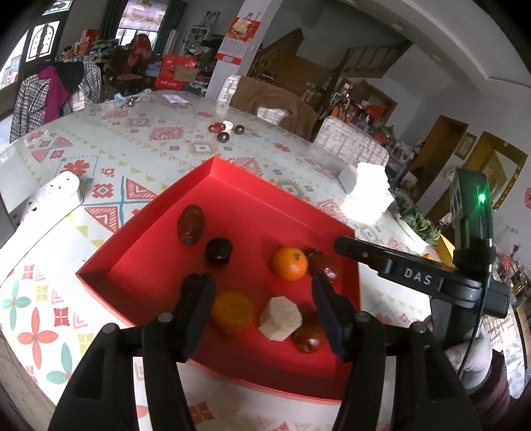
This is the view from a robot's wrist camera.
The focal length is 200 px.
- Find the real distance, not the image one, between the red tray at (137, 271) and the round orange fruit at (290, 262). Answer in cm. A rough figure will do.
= 14
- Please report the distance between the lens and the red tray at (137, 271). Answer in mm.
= 150
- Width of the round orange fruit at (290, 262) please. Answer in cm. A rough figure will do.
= 4
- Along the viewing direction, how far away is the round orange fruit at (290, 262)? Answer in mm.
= 194
